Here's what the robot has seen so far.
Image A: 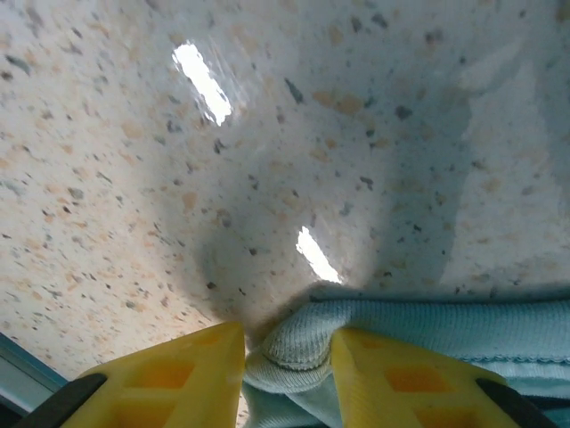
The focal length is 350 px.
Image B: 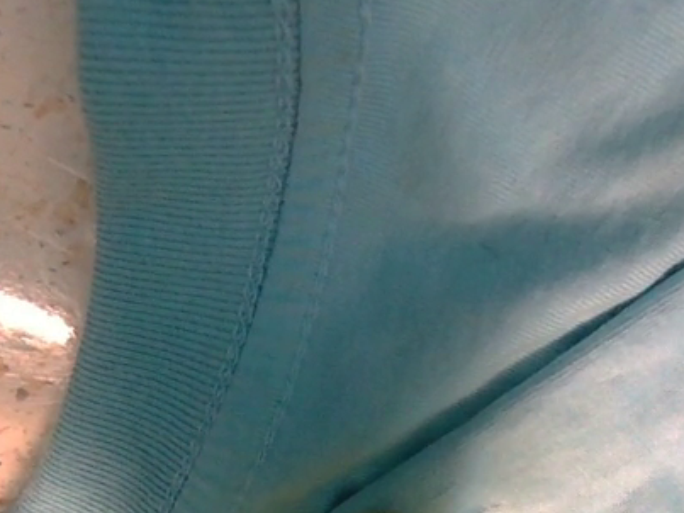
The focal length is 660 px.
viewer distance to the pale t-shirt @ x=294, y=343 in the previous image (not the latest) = 0.086 meters
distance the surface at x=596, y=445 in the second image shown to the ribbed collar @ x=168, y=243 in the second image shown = 0.065 meters
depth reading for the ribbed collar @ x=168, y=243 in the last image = 0.075 meters
